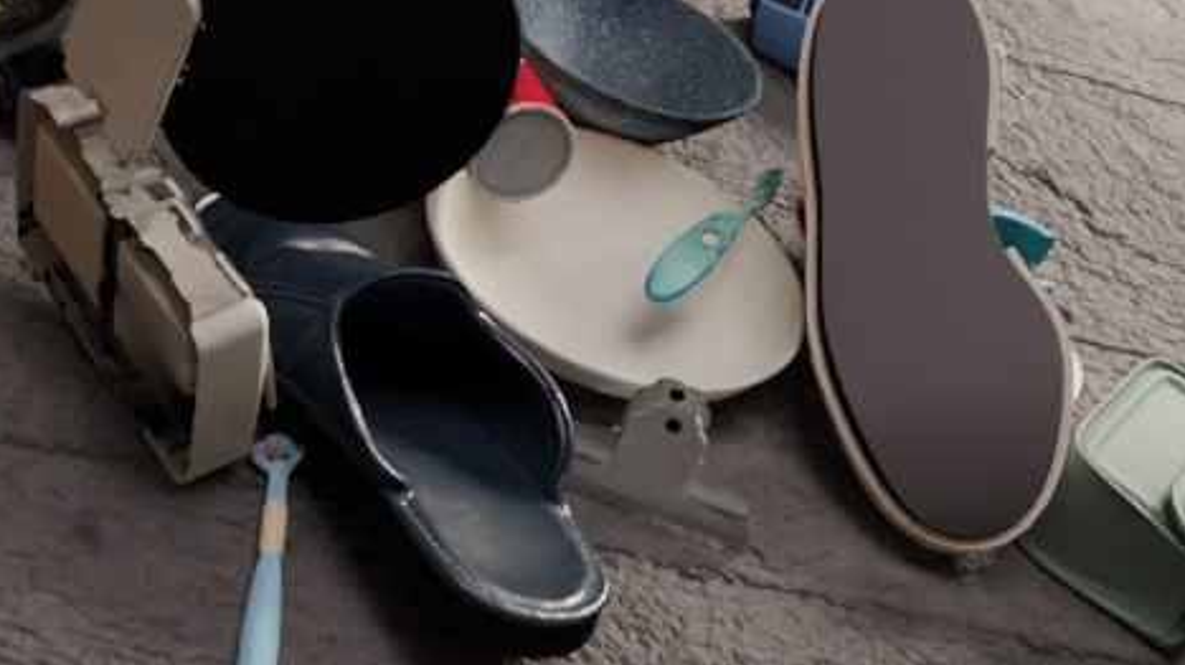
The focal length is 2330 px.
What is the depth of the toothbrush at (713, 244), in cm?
106.7
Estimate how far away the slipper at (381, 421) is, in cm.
91.3
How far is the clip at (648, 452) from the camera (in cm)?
96.9
